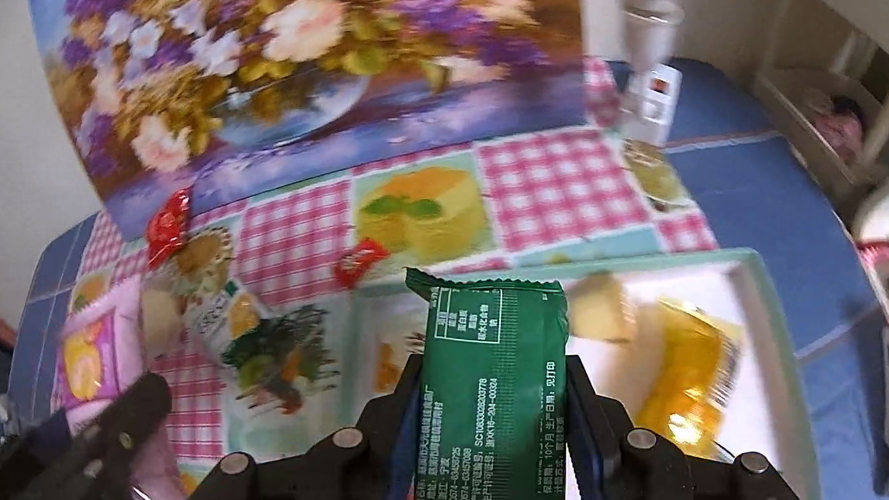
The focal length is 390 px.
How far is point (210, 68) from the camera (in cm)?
25.8
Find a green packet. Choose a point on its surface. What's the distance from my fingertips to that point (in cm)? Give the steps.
Where the fingertips would meet: pixel (492, 368), depth ≈ 12.9 cm
Green packet: pixel (494, 368), depth ≈ 10.4 cm
Ahead = object depth - fingertip depth = 10.4 - 12.9 = -2.5 cm
Right of the fingertips ≈ 0.0 cm
Down from the fingertips ≈ -0.7 cm
Total distance = sqrt(ahead^2 + right^2 + down^2) = sqrt((-2.5)^2 + 0.0^2 + (-0.7)^2) = 2.6 cm
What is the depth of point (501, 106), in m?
0.343
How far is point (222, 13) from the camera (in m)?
0.229
